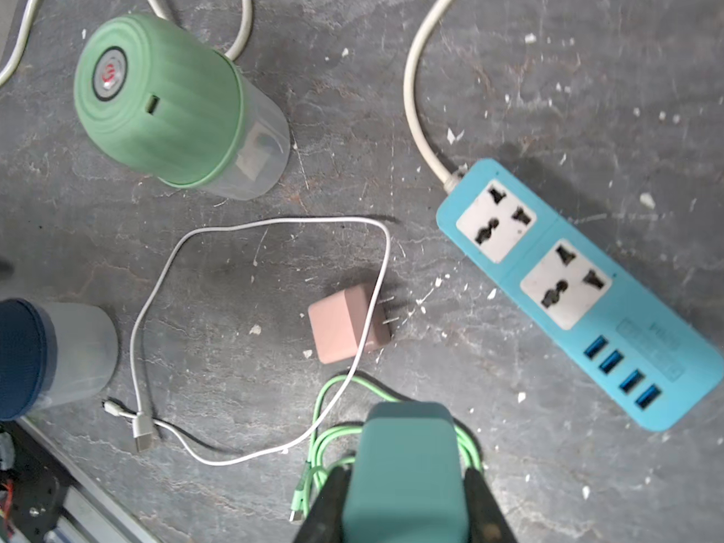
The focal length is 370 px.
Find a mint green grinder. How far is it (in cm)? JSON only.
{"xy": [170, 110], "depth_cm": 20.3}
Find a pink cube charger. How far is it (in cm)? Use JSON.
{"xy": [340, 312], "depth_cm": 24.5}
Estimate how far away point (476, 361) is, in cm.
24.1
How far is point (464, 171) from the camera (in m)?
0.25
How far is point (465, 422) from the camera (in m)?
0.24
